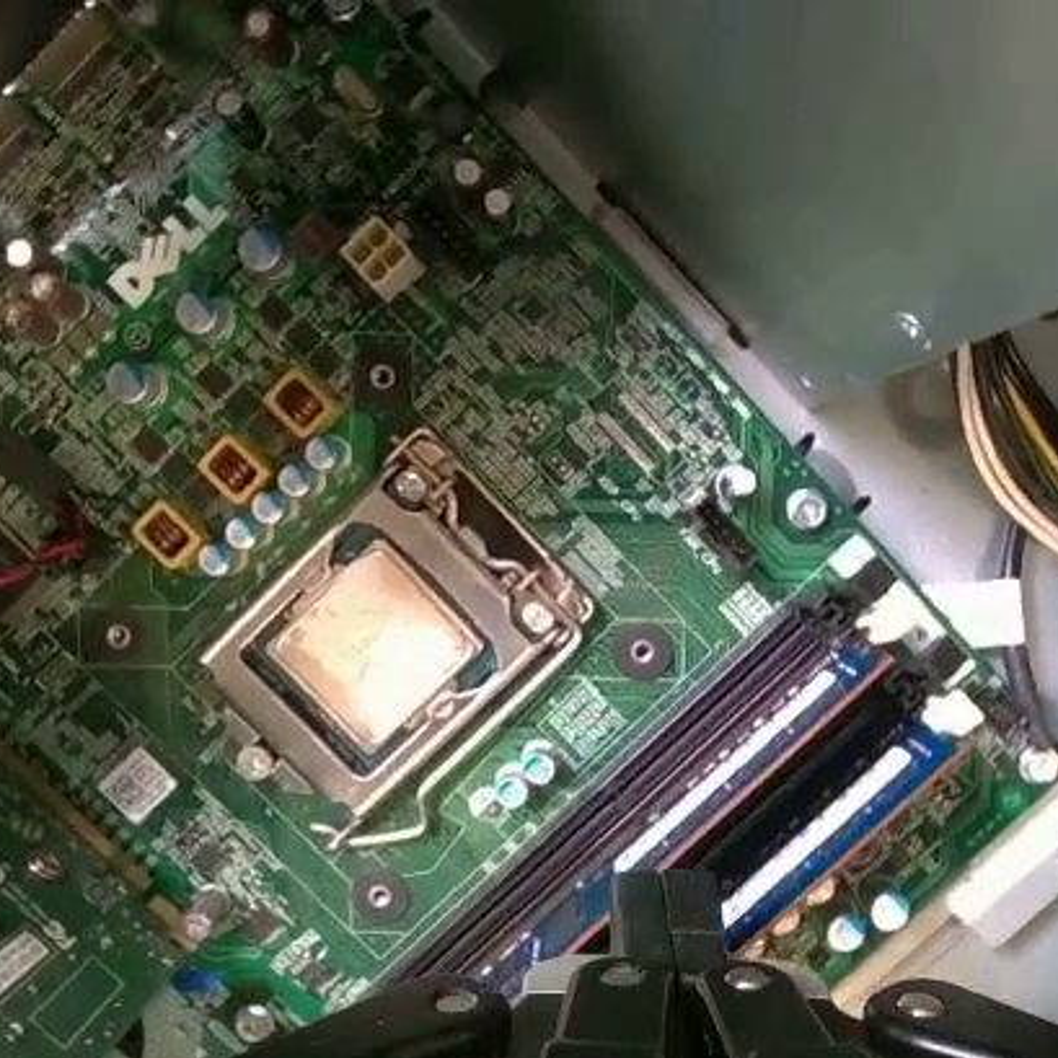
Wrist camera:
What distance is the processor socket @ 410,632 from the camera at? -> ~20.1 cm
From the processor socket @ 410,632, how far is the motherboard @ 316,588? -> ~2.0 cm
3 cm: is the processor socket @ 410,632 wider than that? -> yes
